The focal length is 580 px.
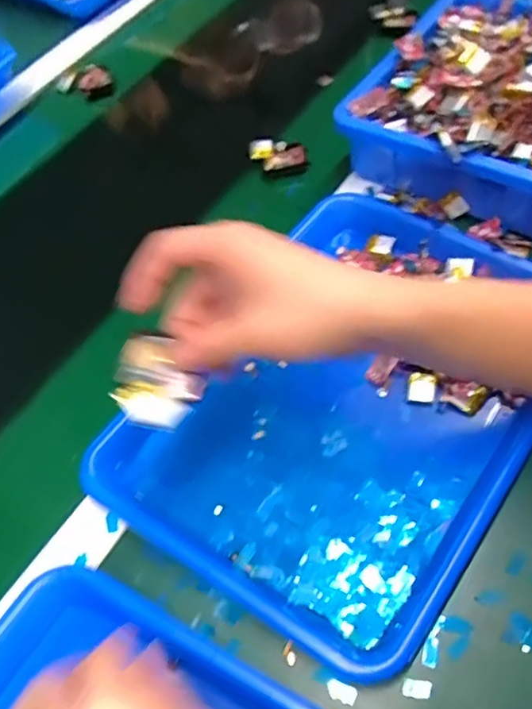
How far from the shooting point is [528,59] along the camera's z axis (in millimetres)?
552

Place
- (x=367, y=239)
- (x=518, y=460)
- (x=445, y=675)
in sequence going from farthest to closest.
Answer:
(x=367, y=239) → (x=518, y=460) → (x=445, y=675)

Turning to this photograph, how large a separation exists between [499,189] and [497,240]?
0.128 feet

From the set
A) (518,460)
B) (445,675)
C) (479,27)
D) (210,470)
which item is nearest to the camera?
(445,675)

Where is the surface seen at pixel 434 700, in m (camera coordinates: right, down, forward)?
(0.097, 0.199, 0.297)

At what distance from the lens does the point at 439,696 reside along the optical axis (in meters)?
0.298

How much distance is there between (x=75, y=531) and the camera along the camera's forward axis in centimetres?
41.3

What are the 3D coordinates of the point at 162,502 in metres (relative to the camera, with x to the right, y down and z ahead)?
(-0.068, 0.104, 0.392)

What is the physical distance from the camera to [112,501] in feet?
1.236

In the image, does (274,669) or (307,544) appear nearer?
(274,669)

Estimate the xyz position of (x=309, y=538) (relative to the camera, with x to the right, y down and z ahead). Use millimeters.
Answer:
(29, 121, 361)

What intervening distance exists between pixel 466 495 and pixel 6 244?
807 millimetres

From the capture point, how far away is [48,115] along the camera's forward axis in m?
0.751

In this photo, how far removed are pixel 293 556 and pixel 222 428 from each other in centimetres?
11.3

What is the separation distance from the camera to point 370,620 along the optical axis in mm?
324

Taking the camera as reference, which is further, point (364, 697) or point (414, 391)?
point (414, 391)

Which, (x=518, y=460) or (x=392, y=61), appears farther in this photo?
(x=392, y=61)

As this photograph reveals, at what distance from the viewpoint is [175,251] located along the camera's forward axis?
33.5cm

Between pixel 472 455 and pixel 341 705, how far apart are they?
0.598 feet

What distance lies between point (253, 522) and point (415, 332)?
16.6 cm

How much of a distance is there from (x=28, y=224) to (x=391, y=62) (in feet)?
1.950

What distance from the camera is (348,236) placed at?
1.723 feet

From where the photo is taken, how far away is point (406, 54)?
1.829ft
